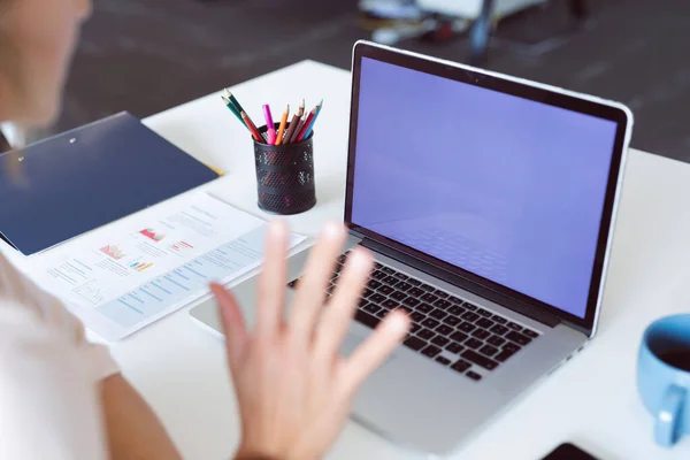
Quick check: the laptop at [472, 235] wider than 80 cm? (Y/N)
N
Tell me the actual length of the black mesh pencil holder at [285, 176]. In centimeters, please. Leave out the unit.
9.8
what is distance of the stack of paper at [151, 261] to the camera
In centimeters, please. Leave out the unit.
116.8
closer to camera: the laptop keyboard at [439, 322] or the black mesh pencil holder at [285, 176]?
laptop keyboard
depth from camera for the laptop screen at [482, 179]
In centimeters, please. Leave out the unit.
105.7
